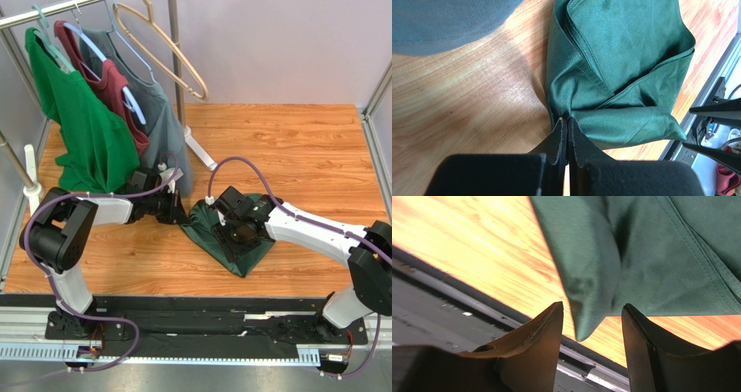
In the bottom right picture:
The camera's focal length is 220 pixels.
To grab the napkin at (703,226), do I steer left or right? right
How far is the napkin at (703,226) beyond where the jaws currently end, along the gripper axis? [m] 0.048
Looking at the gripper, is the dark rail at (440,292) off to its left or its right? left
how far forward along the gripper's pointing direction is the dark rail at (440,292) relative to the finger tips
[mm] 56
